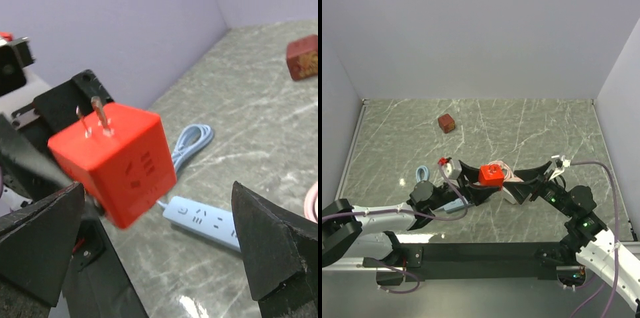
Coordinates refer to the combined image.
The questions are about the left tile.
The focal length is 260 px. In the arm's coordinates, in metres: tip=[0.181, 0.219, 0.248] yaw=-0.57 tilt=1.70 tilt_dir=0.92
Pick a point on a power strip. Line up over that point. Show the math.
Power strip: pixel (203, 222)
Going straight down, the gripper lands at: (283, 316)
Error right in the picture: about -0.068 m
Error up in the picture: about 0.129 m
Picture right, in the arm's axes = (cos(yaw), sin(yaw)) = (cos(-0.57), sin(-0.57)) = (0.842, -0.540)
Picture up, in the arm's axes = (-sin(yaw), cos(yaw)) = (0.540, 0.842)
Move = error right * picture right + error up * picture up = -0.068 * (0.842, -0.540) + 0.129 * (0.540, 0.842) = (0.012, 0.145) m
Target = tip + move = (0.181, 0.219) + (0.012, 0.145) = (0.193, 0.364) m
Length of the move = sqrt(0.012^2 + 0.145^2) = 0.145 m
Lined up before moving (within 0.02 m)? 0.145 >= 0.02, so no
